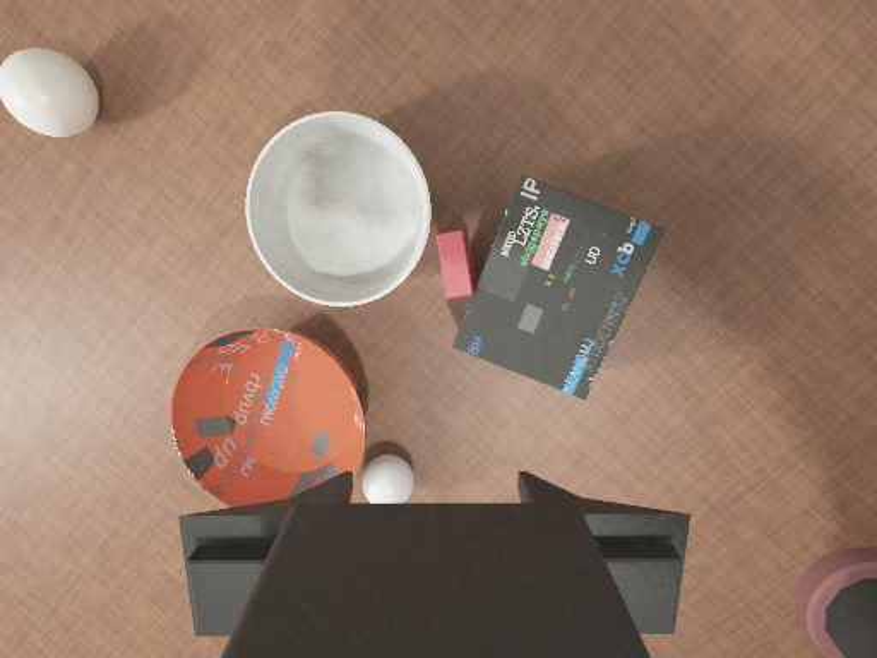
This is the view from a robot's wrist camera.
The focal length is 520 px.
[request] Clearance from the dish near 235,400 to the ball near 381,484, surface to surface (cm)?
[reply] Around 1.0 cm
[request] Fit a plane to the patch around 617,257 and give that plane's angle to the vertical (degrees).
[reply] Around 90°
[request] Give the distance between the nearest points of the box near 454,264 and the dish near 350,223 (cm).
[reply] Around 0.7 cm
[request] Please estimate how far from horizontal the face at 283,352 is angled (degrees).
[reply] Around 0°
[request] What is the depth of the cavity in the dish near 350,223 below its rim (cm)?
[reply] Around 4.3 cm
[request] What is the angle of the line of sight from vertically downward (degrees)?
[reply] Around 12°
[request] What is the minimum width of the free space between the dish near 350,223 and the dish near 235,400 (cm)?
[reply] Around 2.6 cm
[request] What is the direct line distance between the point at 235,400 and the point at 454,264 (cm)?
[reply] Around 21.9 cm
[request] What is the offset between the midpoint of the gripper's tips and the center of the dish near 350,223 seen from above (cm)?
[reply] Around 12.3 cm
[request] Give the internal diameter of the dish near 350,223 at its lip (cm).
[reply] Around 11.9 cm
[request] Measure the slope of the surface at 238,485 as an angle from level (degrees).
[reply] Around 68°
